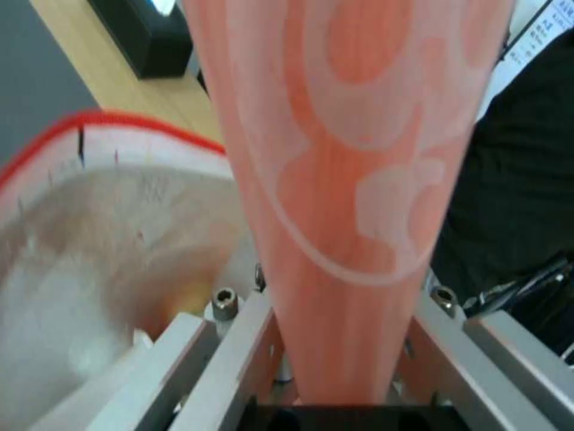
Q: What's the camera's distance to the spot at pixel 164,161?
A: around 19.0 cm
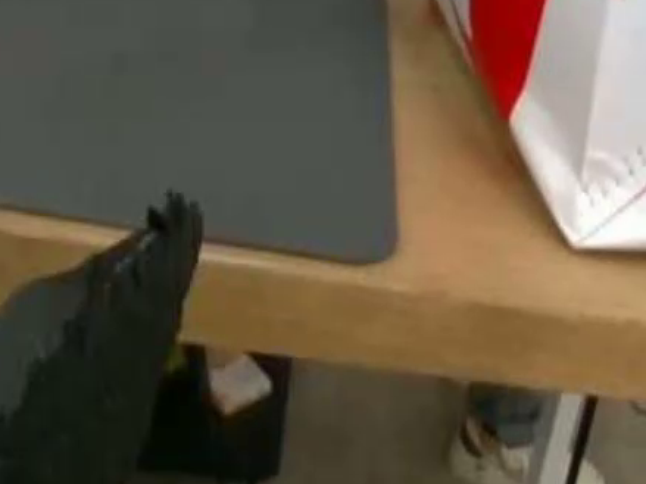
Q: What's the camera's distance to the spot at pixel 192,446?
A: around 122.1 cm
